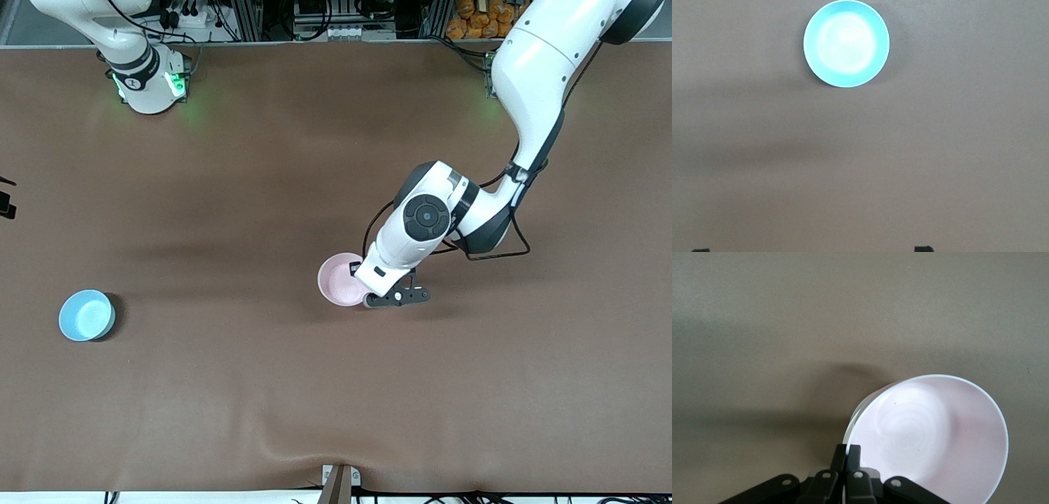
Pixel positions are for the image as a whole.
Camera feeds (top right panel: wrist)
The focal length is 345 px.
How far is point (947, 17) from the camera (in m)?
0.509
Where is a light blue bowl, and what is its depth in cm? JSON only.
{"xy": [846, 43], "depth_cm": 51.4}
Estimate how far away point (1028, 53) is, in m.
0.519
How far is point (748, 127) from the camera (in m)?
0.556
